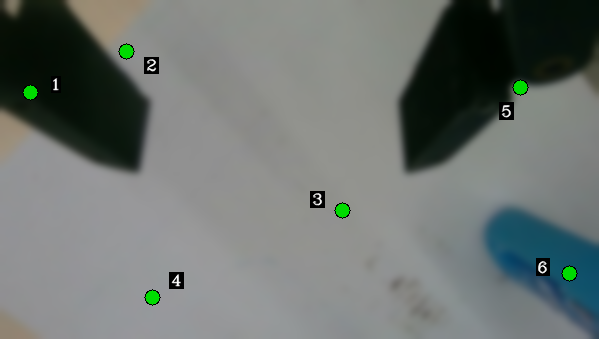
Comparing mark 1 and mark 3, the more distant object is mark 3.
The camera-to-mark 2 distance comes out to 10.5 inches.
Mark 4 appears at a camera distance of 12.1 inches.
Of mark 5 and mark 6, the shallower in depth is mark 6.
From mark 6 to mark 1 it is 11.0 inches.
